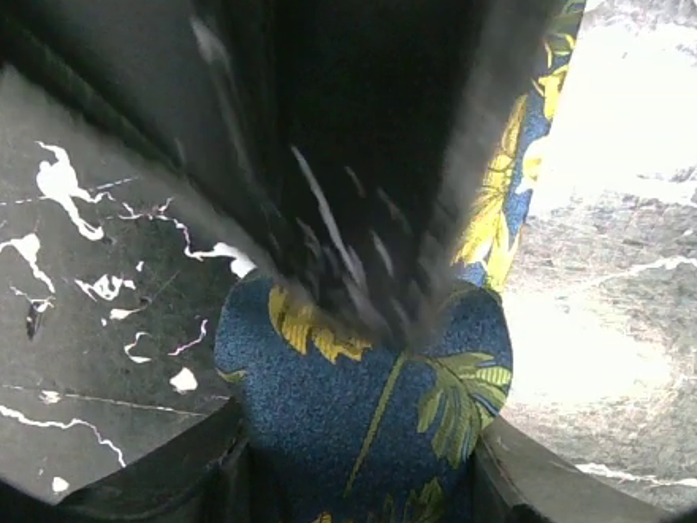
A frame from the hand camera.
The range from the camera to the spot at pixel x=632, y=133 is 14.0 centimeters.
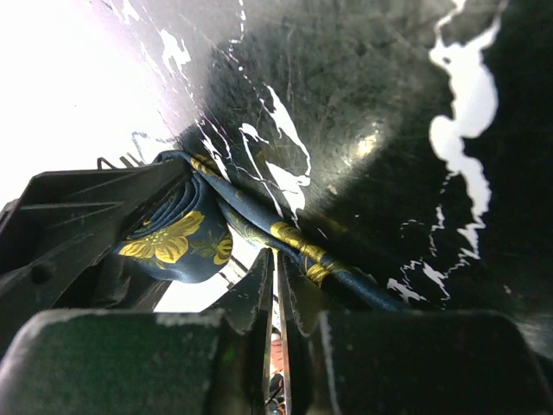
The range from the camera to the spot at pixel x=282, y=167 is 9.1 centimeters.
